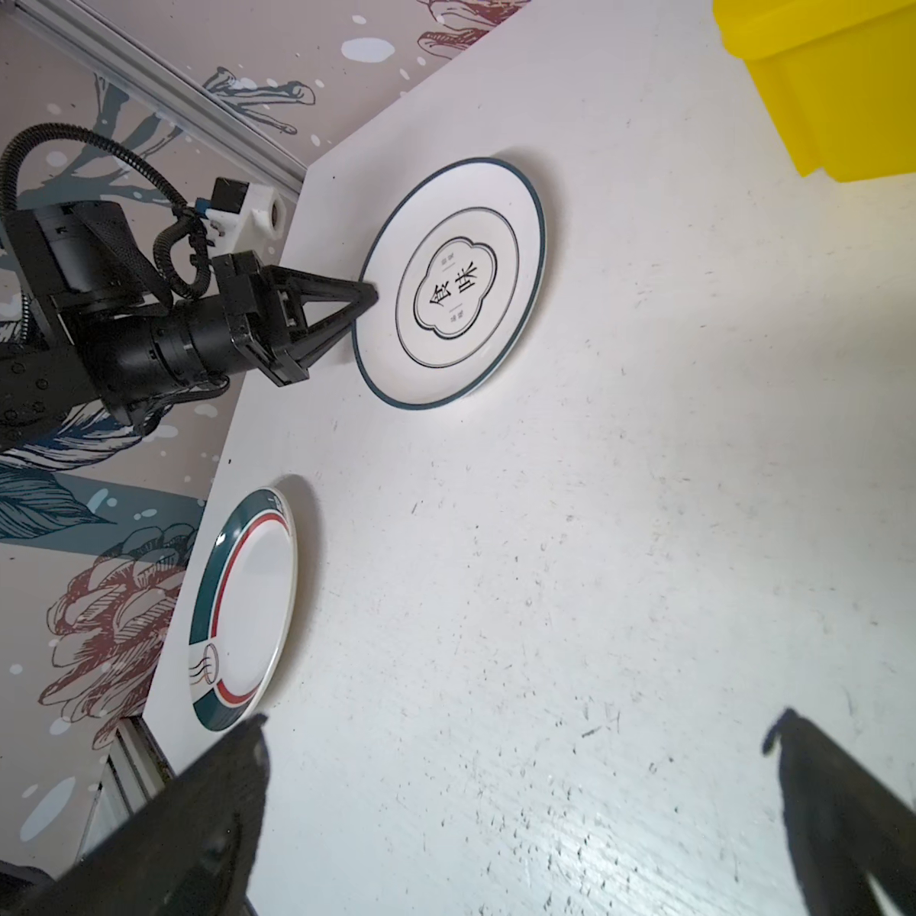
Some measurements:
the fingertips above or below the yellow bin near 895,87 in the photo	below
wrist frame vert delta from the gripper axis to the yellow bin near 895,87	up by 11cm
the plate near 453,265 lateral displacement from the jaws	left by 5cm
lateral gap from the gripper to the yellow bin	right by 13cm
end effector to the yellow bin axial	14cm
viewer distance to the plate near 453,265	42cm
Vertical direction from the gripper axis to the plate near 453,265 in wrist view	up
